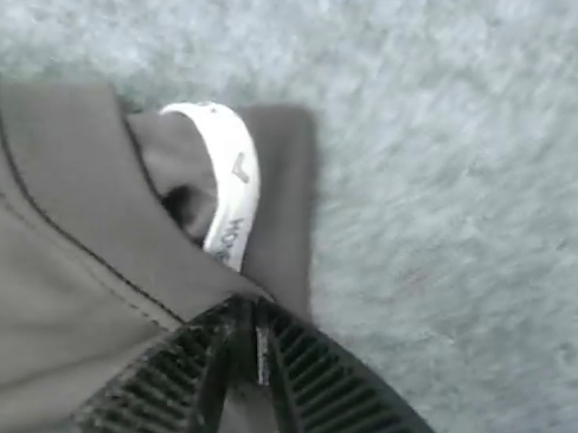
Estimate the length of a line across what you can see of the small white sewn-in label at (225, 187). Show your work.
Real span ~ 3.2 cm
Edges: (199, 103), (245, 247)
Span in pixels = sqrt((245 - 199)**2 + (247 - 103)**2) = 151 px
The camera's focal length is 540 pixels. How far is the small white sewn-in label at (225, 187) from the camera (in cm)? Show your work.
Depth = focal length * real span / span in pixels = 540 * 3.2 / 151 = 11.4 cm
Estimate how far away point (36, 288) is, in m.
0.122
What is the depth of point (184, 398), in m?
0.097
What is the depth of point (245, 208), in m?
0.115
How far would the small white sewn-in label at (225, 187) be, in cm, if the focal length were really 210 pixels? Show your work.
Depth = focal length * real span / span in pixels = 210 * 3.2 / 151 = 4.5 cm
